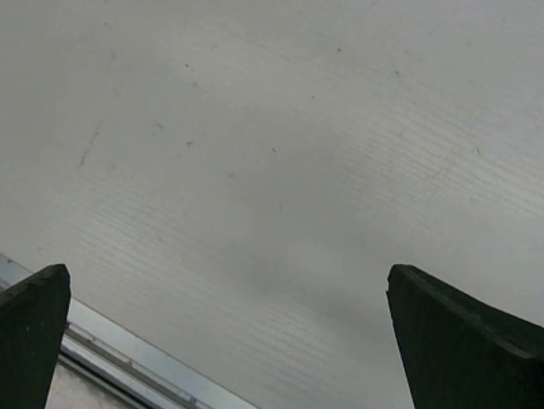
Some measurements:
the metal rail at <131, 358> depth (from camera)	12 inches.
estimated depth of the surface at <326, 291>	11 inches.
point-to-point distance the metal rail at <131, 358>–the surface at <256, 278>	3 inches.
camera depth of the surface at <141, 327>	12 inches.
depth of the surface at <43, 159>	13 inches.
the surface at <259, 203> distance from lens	12 inches.
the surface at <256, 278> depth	12 inches.
